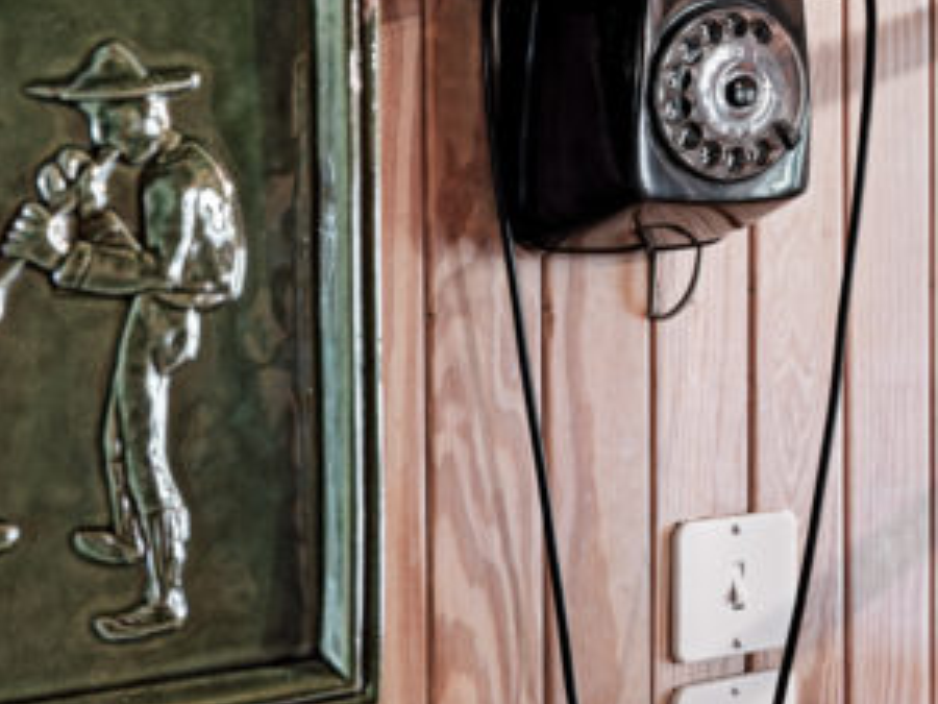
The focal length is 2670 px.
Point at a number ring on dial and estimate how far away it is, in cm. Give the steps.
Position in the image: (730, 92)
Edge pixels: (730, 7), (730, 179)
Apparent size = 179 − 7 = 172 px
Physical size ≈ 7.3 cm
Depth = focal length × physical size / apparent size = 2670 × 7.3 / 172 = 113.3 cm
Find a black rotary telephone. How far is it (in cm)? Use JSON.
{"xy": [658, 98], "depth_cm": 112.0}
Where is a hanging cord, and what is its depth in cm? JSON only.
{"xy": [545, 495], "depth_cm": 117.6}
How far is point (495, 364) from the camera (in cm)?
118.8
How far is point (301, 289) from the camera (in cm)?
94.7
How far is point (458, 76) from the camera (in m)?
1.172
